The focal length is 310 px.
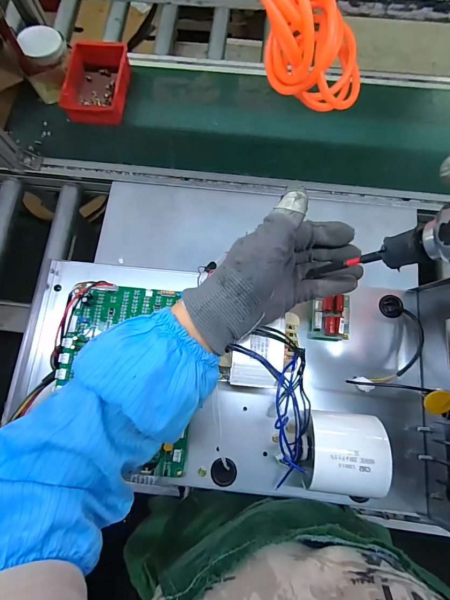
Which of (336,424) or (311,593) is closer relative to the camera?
(311,593)

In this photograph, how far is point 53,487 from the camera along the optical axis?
205mm

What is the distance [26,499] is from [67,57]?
909mm

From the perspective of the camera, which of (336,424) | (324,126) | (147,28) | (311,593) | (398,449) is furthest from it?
(147,28)

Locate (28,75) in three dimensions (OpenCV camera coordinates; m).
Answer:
(-0.452, -0.515, 0.721)

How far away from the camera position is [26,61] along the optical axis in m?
0.704

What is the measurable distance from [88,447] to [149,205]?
22.86 inches

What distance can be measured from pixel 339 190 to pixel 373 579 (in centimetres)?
68.9

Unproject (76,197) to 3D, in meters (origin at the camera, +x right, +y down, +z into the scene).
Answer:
(-0.356, -0.245, 0.752)

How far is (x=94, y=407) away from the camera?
8.72 inches

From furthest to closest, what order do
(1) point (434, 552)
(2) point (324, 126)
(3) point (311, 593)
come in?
1. (2) point (324, 126)
2. (1) point (434, 552)
3. (3) point (311, 593)

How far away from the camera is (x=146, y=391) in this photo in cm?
21.8

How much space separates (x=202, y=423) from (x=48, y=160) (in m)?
0.719

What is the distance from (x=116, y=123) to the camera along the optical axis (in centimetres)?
76.1

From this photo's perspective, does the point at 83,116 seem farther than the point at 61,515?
Yes

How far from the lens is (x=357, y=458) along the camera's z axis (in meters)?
0.294

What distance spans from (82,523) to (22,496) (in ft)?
0.137

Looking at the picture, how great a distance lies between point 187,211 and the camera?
0.711 meters

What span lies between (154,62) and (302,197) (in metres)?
0.814

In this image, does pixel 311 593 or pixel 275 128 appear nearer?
pixel 311 593

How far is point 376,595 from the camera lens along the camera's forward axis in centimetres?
18.8

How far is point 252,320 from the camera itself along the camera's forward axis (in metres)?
0.254

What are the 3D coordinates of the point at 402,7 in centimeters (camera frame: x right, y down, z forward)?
(21.5, -35.4, 38.0)
